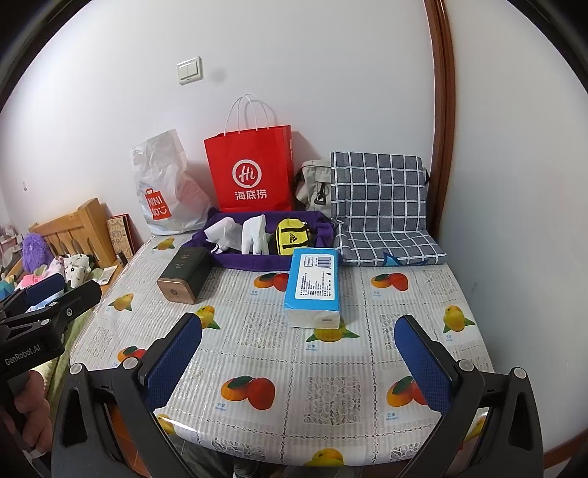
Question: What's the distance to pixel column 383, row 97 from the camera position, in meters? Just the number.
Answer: 0.542

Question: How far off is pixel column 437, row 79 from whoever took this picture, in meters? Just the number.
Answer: 0.451

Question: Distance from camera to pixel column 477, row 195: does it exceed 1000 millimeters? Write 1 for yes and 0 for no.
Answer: 0

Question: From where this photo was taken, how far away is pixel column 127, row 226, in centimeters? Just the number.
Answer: 83.1

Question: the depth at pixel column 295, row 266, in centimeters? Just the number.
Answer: 42.2

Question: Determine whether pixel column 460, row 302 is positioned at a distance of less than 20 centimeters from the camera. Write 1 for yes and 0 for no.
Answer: 0

